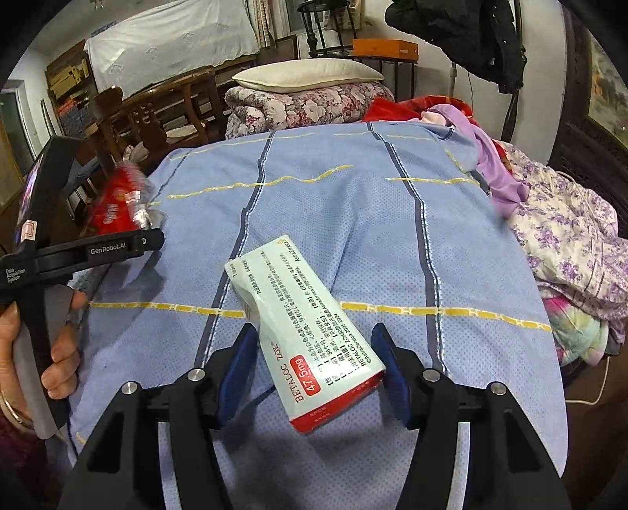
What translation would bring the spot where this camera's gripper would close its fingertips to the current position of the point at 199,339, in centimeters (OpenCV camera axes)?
(-7.2, 0.8, 0.4)

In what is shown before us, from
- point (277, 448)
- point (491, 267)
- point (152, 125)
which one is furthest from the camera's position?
point (152, 125)

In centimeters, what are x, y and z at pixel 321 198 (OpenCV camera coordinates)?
(0.6, -6.1, 20.8)

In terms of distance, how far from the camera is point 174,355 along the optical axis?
0.127m

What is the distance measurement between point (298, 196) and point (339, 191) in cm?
3.7

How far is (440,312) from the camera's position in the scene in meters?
0.125

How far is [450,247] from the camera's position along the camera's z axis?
0.157 metres

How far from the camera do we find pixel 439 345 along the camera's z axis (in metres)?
0.114

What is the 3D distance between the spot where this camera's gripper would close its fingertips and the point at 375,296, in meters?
0.040

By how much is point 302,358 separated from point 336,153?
250mm

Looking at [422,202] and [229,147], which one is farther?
[229,147]

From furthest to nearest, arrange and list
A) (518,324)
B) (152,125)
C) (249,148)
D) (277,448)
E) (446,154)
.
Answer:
(152,125), (249,148), (446,154), (518,324), (277,448)

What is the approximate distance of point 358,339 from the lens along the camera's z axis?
10.0cm

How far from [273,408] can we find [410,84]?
5.683 feet

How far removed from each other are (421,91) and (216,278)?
65.94 inches

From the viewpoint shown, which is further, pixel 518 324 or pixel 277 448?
pixel 518 324

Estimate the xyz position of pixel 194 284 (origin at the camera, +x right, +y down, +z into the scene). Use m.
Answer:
(-0.089, 0.012, 0.163)

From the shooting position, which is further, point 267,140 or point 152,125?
point 152,125

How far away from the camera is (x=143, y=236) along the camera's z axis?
164 millimetres

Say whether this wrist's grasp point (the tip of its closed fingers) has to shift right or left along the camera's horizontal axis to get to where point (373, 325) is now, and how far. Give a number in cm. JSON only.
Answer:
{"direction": "right", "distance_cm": 3.1}

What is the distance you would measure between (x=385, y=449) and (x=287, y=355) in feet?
0.216

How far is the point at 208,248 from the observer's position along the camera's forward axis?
0.612ft

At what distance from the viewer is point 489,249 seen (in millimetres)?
153

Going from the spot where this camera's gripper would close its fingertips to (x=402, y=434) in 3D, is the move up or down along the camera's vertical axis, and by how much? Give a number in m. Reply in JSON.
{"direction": "down", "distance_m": 0.041}

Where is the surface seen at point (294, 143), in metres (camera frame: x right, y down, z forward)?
(-0.029, -0.177, 0.312)

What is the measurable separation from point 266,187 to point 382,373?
0.208 m

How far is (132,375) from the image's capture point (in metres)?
0.116
